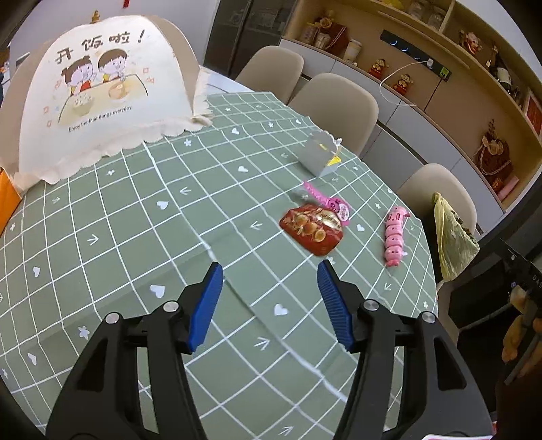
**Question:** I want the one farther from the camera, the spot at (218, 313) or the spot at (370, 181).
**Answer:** The spot at (370, 181) is farther.

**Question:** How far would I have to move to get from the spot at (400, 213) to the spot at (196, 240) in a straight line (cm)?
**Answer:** It comes to 35.2 centimetres.

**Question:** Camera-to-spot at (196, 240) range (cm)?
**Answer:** It's roughly 22.0 centimetres from the lens.

